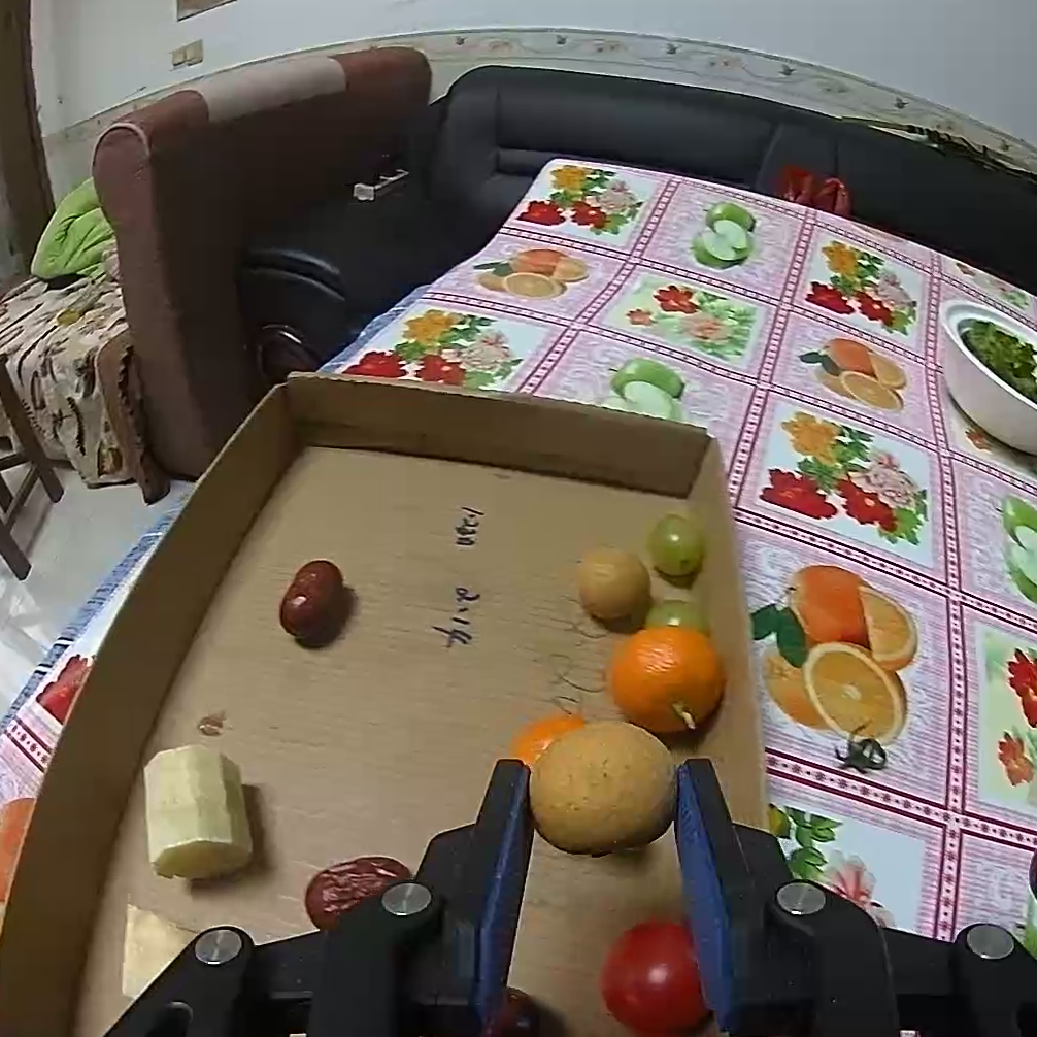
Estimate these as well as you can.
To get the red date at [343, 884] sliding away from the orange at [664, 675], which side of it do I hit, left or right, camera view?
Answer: right
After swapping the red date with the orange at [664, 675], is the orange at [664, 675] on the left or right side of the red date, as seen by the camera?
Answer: left
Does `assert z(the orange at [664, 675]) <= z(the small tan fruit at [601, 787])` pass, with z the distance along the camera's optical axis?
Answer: no
